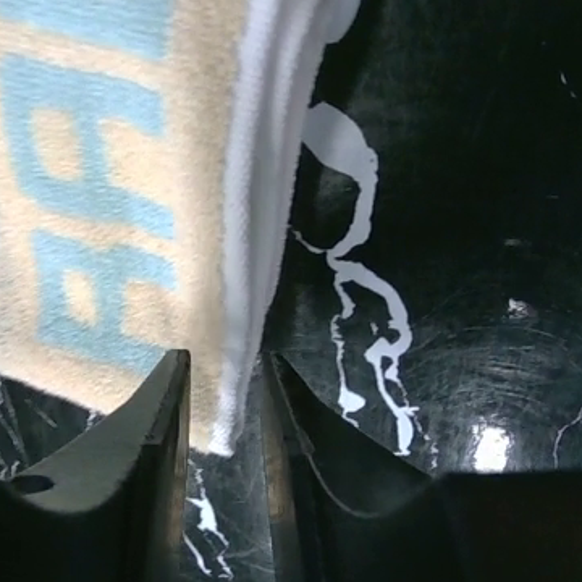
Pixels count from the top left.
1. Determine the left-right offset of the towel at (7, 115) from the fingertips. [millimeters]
left 49
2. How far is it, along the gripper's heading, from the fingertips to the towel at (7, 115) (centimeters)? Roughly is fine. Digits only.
4
